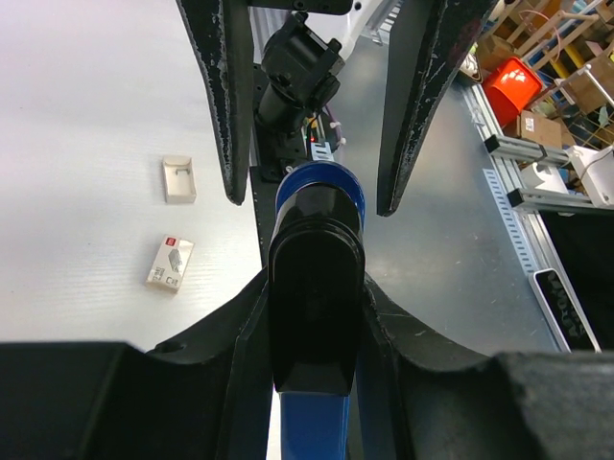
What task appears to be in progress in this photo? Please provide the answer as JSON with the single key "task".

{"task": "manipulating a black and blue object with robotic grippers above a table"}

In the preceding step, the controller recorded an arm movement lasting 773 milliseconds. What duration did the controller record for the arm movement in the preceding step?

773 milliseconds

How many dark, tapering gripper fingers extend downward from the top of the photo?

There are two dark, tapering gripper fingers extending from the top.

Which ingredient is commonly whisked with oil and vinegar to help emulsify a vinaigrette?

Mustard

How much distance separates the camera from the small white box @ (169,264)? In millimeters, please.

About 360 mm from the camera.

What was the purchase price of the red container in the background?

The photo cannot show its price.

